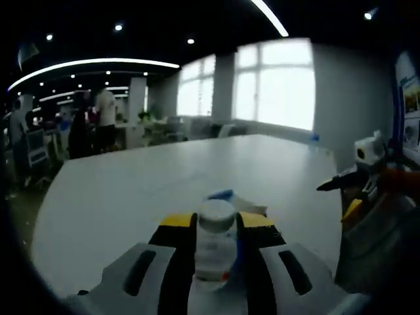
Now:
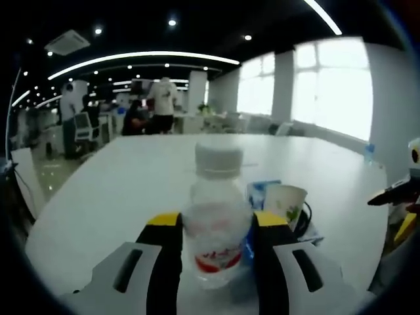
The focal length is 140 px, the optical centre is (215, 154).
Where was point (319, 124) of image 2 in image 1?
[262, 120]
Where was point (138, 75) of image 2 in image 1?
[80, 85]
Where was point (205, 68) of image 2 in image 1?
[145, 73]
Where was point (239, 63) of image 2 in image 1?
[179, 66]
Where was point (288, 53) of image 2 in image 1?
[229, 55]
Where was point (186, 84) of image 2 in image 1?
[125, 91]
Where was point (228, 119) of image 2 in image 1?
[169, 125]
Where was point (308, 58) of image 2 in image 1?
[250, 59]
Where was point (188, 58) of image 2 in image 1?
[129, 64]
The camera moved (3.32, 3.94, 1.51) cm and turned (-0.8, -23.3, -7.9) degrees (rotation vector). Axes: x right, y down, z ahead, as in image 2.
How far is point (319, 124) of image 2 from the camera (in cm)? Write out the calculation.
Match in image 1: (262, 120)
Lens distortion: too large to triangulate
Estimated depth: about 191.0 cm
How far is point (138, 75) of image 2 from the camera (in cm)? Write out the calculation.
Match in image 1: (80, 85)
Lens distortion: too large to triangulate
Estimated depth: about 484.7 cm
